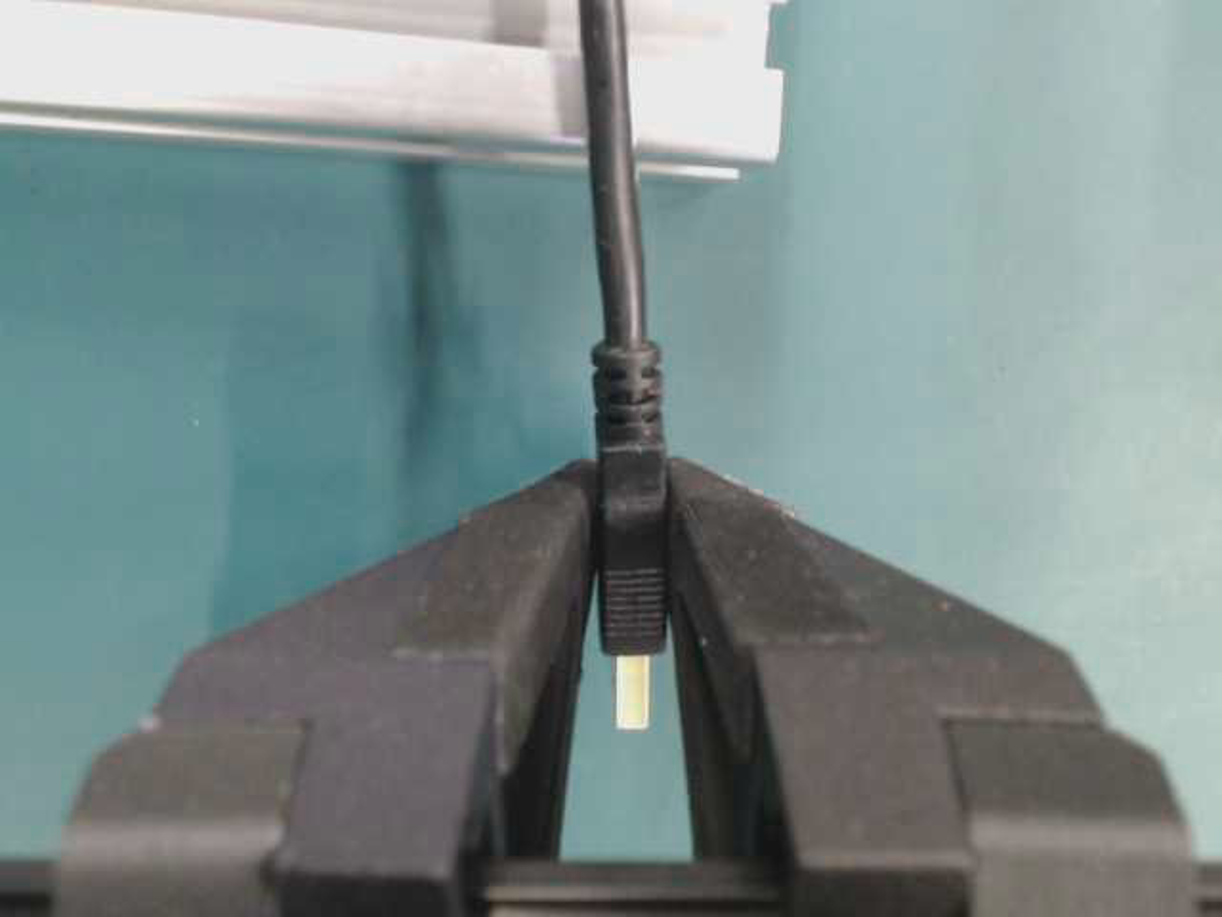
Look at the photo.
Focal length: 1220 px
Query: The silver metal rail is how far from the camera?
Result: Approx. 143mm.
